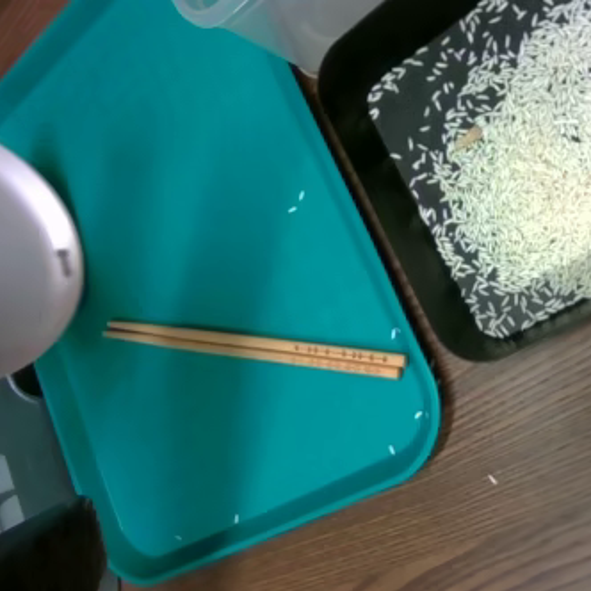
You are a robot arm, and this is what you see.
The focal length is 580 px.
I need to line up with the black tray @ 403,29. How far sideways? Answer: Right: 1.3 centimetres.
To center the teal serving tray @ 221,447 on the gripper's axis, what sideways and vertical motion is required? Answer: Left: 10.7 centimetres; down: 17.2 centimetres.
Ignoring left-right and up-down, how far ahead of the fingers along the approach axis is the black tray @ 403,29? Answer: ~27.5 centimetres.
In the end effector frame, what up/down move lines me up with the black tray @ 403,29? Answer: Up: 8.4 centimetres.
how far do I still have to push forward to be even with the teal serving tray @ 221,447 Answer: ~24.8 centimetres.
